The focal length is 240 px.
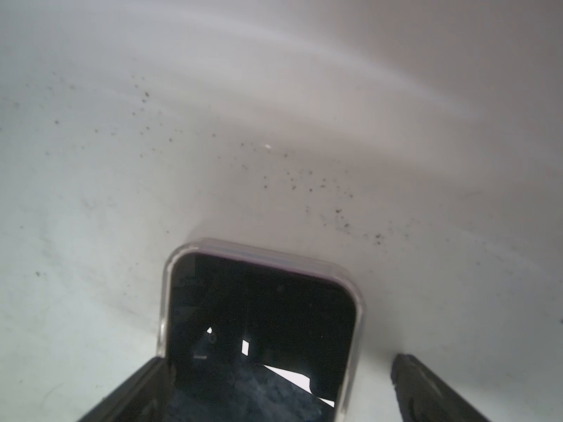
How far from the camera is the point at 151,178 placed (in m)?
0.10

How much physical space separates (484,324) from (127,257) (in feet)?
0.48

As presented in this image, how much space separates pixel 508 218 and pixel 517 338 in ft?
0.14

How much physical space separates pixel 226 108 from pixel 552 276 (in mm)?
132

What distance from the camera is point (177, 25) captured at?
8.7cm

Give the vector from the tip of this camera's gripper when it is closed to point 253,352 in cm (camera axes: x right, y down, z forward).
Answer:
(-1.2, -0.1, 0.2)

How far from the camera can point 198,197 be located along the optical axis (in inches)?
3.74

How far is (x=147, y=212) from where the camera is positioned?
0.317ft

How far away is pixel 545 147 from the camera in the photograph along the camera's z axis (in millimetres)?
79

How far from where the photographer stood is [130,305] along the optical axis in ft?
0.34

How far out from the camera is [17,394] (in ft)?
0.37

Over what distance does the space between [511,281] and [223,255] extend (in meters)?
0.11

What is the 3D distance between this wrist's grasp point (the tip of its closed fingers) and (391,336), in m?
0.04

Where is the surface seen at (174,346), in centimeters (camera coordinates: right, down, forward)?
(-4.5, 5.3, 9.7)

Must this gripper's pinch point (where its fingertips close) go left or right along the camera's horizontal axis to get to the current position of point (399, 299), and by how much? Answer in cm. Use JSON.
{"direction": "right", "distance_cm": 4.5}

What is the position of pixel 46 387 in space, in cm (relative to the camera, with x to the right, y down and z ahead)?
(-11.3, 7.9, 11.1)

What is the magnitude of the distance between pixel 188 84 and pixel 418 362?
5.11 inches

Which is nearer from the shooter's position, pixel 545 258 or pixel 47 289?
pixel 545 258

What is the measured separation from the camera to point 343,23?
81mm

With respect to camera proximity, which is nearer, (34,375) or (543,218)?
(543,218)

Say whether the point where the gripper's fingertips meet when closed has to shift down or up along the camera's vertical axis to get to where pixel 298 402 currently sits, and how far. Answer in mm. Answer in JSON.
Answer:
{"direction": "down", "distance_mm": 19}

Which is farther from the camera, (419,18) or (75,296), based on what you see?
(75,296)

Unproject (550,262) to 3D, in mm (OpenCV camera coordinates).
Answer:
(96, 17, 83)

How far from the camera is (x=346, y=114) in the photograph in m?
0.09

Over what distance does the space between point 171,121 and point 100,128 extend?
1.13 inches
